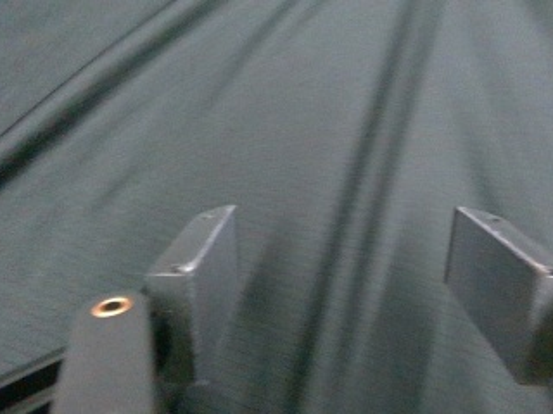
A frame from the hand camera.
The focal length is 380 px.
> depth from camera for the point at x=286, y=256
4.9 inches
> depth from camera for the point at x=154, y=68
5.7 inches
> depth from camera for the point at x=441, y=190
5.2 inches
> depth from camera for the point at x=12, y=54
5.8 inches
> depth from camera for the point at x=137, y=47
5.9 inches
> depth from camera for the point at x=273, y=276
4.8 inches
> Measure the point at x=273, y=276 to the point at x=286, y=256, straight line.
0.3 inches
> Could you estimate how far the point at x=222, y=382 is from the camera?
4.1 inches
